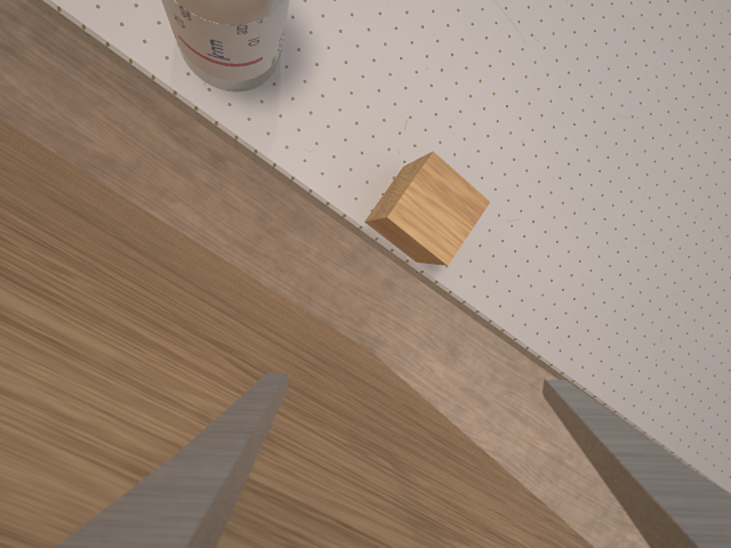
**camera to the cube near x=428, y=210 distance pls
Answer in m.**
Approximately 0.208 metres

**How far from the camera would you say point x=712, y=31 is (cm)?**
Approximately 30.7 centimetres

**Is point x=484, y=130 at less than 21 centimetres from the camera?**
Nope

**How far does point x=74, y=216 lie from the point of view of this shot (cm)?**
Approximately 41.2 centimetres

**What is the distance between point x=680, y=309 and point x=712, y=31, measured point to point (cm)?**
Approximately 21.3 centimetres

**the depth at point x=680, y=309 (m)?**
Approximately 0.318 metres

